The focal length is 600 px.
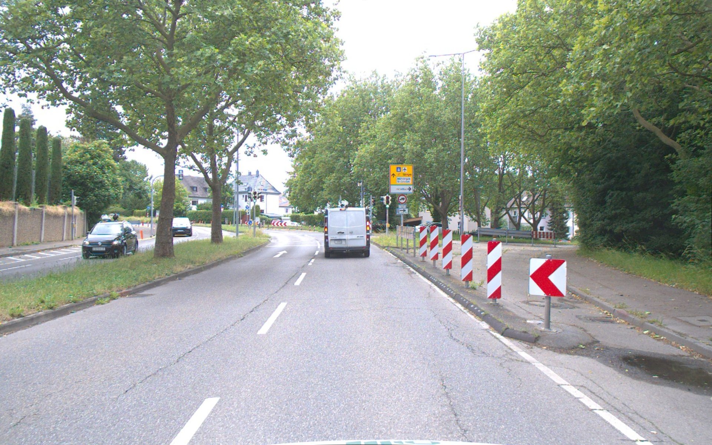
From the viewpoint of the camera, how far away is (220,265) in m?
21.1

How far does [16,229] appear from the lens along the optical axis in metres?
33.6

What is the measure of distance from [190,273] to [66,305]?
7156mm

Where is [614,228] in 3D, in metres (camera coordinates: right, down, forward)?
(9.65, 0.35, 22.89)

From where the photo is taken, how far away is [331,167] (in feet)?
244

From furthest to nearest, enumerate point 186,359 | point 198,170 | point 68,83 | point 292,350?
point 198,170 > point 68,83 > point 292,350 > point 186,359

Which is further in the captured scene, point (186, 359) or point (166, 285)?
point (166, 285)

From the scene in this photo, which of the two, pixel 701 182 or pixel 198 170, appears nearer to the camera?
pixel 701 182

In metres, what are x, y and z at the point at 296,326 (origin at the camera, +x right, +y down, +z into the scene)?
(-0.96, 1.51, 8.79)

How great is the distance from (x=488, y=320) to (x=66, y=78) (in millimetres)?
18155

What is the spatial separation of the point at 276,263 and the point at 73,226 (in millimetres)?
28750

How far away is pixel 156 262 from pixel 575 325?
1360 cm

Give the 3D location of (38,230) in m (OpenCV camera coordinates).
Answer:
(-19.87, 0.66, 36.73)

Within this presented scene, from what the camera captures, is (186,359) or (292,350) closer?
(186,359)

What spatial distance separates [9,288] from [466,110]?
49.4 metres

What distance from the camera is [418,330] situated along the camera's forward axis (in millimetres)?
8381

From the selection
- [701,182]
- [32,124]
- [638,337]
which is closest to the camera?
[638,337]

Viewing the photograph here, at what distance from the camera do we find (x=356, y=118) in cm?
7365

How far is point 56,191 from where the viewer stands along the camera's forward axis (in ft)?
154

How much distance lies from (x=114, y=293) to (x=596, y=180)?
61.0ft

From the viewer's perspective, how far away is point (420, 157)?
6343 centimetres

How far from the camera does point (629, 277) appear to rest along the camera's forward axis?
1535cm

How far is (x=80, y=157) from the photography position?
4937cm
